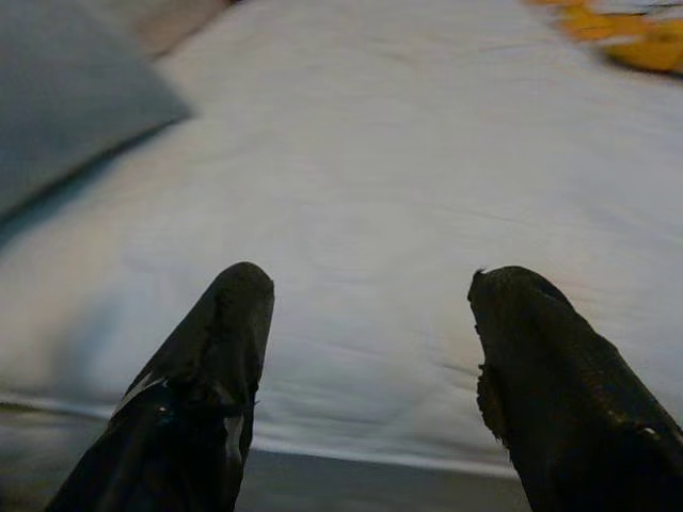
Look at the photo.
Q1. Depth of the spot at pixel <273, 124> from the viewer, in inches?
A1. About 21.4 in.

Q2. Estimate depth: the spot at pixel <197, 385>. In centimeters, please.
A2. I'd say 6.2 cm.

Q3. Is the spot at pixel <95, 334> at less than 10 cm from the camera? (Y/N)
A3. N

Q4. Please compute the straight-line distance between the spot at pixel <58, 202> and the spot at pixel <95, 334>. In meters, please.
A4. About 0.173 m apart.

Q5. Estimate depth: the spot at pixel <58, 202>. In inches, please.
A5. The camera is 16.4 in from the spot at pixel <58, 202>.

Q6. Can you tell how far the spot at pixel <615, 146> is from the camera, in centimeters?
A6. That's 45.8 cm.

